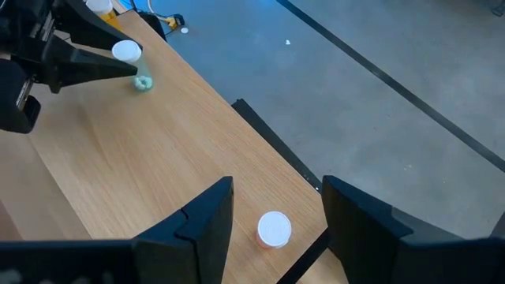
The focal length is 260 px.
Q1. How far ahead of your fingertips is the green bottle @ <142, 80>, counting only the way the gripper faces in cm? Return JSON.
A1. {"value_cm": 20.9}

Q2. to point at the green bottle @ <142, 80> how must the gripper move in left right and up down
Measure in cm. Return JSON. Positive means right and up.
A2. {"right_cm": -14.6, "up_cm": 1.8}

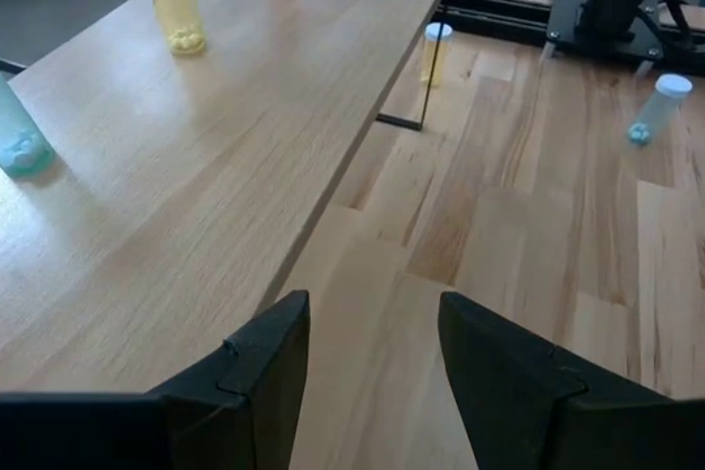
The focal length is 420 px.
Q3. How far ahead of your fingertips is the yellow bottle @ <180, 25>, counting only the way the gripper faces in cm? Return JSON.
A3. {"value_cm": 17.2}

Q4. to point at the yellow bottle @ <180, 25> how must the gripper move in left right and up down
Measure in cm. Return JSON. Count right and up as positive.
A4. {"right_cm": -10.4, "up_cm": 8.8}

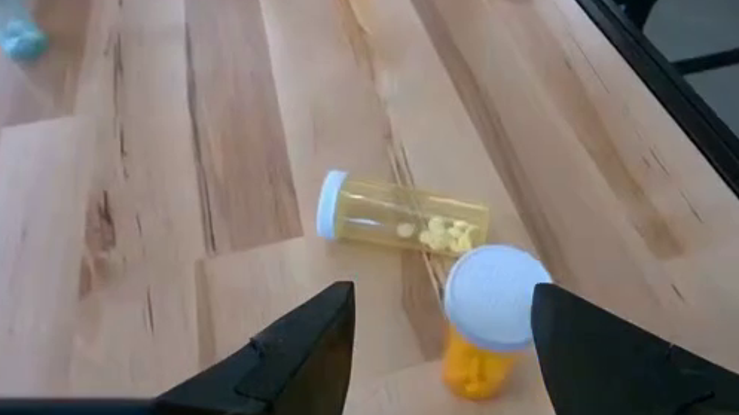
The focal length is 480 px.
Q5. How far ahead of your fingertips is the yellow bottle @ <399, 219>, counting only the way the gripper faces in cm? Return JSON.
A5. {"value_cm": 8.8}

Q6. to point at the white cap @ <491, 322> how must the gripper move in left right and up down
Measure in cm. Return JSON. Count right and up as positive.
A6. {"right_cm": 0.9, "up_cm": -0.5}

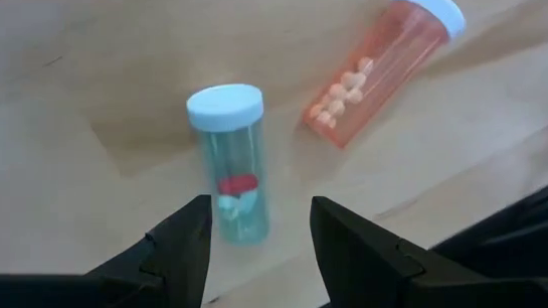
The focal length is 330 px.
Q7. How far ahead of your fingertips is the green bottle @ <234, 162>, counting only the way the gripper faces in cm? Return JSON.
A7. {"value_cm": 3.5}

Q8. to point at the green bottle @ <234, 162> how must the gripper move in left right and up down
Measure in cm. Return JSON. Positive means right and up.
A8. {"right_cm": -1.1, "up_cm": 0.4}

